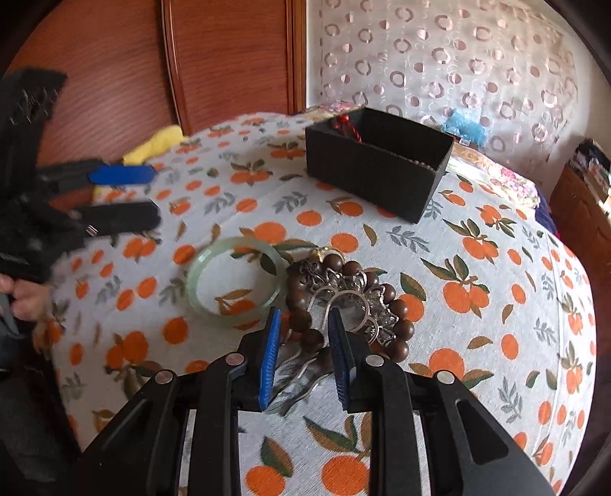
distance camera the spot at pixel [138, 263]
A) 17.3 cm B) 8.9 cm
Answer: A
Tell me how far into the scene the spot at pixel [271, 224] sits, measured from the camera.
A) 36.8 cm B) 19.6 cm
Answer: B
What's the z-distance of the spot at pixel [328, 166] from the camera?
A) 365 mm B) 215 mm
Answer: B
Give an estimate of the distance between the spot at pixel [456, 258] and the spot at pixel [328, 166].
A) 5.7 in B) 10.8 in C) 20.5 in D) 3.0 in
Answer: A
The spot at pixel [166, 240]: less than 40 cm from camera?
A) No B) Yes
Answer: B
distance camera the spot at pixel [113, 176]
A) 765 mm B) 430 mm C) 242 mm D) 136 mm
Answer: D
